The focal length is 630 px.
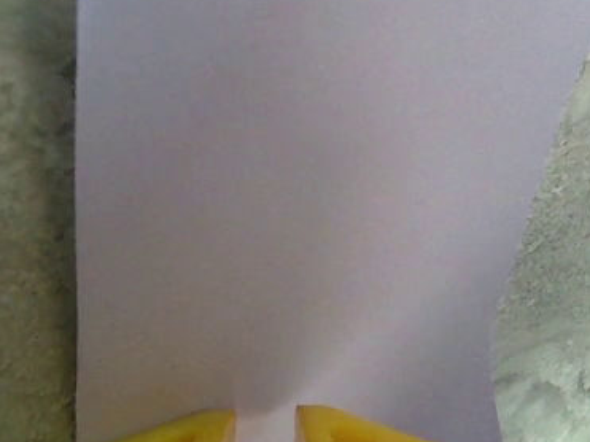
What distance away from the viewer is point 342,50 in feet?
0.240

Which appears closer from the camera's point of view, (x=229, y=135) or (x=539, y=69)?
(x=229, y=135)

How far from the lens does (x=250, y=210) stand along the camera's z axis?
0.247ft

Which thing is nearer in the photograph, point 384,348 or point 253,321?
point 253,321

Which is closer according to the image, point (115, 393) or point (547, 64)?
point (115, 393)

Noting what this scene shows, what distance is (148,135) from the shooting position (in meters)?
0.061

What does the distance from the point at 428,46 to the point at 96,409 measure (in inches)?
2.45

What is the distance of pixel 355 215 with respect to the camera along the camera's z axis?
0.090 metres

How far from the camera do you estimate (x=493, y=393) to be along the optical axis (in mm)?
163

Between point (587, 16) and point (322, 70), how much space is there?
0.208 feet

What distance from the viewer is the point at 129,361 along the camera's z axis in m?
0.073

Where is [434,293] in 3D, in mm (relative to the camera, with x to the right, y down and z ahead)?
(26, 13, 118)

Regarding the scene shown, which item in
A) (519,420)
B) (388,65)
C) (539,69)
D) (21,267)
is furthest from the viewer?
(519,420)

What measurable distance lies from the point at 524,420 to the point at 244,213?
0.157m

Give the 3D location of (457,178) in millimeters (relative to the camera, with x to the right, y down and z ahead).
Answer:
(26, -7, 104)

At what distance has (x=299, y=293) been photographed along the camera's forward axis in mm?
89

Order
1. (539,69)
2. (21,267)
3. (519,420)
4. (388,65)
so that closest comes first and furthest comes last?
1. (21,267)
2. (388,65)
3. (539,69)
4. (519,420)

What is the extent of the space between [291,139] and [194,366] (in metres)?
0.032

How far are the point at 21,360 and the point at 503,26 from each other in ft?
0.259

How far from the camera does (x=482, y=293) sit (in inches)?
5.20

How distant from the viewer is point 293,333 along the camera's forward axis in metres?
0.092

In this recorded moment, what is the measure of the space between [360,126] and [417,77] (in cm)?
1.1

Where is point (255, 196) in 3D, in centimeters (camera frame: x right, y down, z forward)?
(-0.5, -0.3, 7.5)
